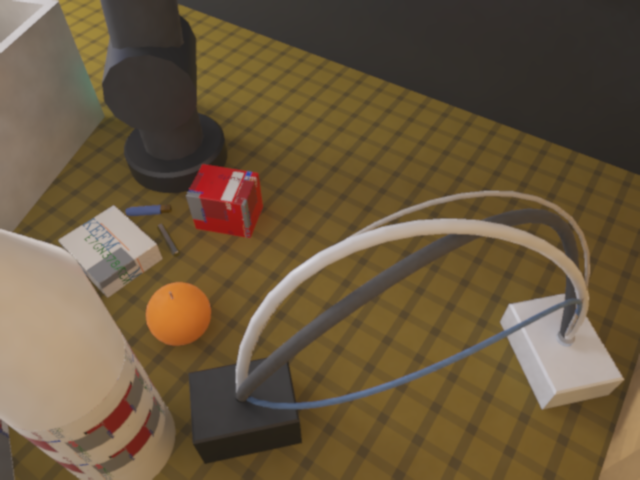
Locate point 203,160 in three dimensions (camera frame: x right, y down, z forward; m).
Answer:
(-0.143, -0.098, 0.657)

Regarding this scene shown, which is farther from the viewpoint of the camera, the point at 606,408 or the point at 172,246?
the point at 172,246

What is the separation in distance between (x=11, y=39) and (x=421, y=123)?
511 mm

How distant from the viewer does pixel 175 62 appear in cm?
54.5

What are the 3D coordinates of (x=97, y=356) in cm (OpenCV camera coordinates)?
(-13.4, 7.0, 32.2)

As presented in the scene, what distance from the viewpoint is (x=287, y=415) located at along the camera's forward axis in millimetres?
435

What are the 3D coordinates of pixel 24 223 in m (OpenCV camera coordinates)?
(-0.355, -0.020, 0.642)

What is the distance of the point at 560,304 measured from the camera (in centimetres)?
39.8

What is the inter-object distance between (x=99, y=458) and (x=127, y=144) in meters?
0.41

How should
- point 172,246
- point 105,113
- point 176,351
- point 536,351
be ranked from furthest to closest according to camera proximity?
point 105,113, point 172,246, point 176,351, point 536,351

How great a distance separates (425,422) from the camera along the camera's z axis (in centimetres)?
48.8

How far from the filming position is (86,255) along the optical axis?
0.57 metres

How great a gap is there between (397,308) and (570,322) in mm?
165

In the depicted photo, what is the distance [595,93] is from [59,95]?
2.160ft

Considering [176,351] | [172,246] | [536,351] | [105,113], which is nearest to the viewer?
[536,351]

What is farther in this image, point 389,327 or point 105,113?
point 105,113

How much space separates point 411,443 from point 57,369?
1.018ft

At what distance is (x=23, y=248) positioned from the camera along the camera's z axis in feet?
0.91

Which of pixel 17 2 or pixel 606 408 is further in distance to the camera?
pixel 17 2

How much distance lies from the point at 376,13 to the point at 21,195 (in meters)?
0.52

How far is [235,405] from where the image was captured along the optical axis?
441 millimetres

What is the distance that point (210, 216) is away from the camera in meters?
0.61

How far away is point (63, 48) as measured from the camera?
25.92 inches
